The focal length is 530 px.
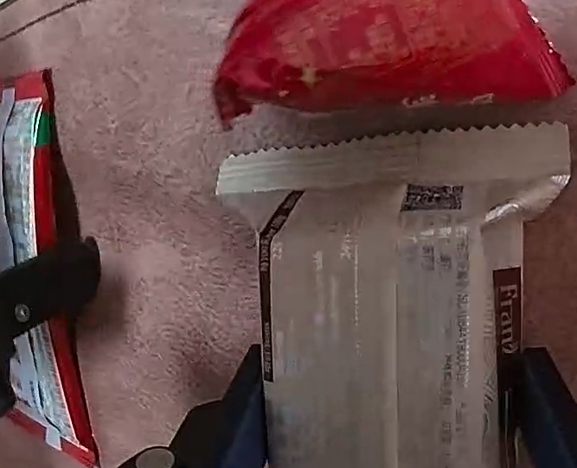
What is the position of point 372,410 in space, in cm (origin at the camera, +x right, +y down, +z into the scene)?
(1.5, 3.4, 9.9)

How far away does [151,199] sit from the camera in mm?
173

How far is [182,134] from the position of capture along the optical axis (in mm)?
161

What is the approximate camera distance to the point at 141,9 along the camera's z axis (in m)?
0.16

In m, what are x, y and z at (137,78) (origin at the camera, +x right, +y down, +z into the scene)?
(-0.051, -0.050, 0.166)

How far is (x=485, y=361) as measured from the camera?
0.09 meters

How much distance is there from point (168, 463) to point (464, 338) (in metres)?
0.06

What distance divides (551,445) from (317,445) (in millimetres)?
46

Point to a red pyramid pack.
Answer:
[393,7]

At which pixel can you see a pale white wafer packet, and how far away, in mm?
(393, 378), 98 mm

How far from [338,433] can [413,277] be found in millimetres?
35

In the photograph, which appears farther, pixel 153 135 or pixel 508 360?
pixel 153 135

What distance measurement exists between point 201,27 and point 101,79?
4.7cm

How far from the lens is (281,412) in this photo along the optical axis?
0.11 meters

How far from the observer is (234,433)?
0.298 ft

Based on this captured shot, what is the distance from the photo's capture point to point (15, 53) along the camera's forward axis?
0.20 metres

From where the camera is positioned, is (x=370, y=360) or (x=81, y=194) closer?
(x=370, y=360)

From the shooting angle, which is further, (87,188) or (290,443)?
(87,188)

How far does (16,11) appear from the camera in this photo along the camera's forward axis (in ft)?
0.64
